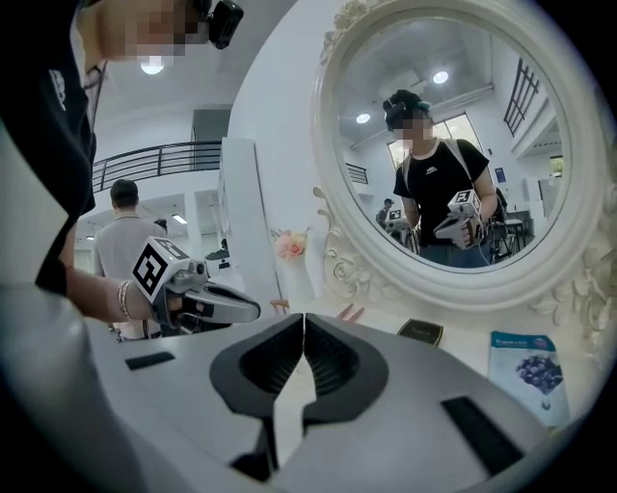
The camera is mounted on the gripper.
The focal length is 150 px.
How far away does pixel (265, 271) sit from the point where this was shot (centimeters)?
102.7

Please tell me the depth of pixel (245, 168) as seen from the camera. Use centimeters.
97.2

How far back from the lens is pixel (281, 156) (centimeters)?
67.3

In three-dimensional space, how far apart are pixel (192, 144) and pixel (220, 308) (centimeters)?
421.3

Pixel (192, 144) further away than pixel (220, 308)? (Y/N)
Y

what depth is pixel (423, 262) at
Use centimeters.
22.1

Depth to pixel (303, 142), please. Use centimeters.
50.3

What distance is there between pixel (423, 262) and pixel (303, 142) (centimeters)?
56.1

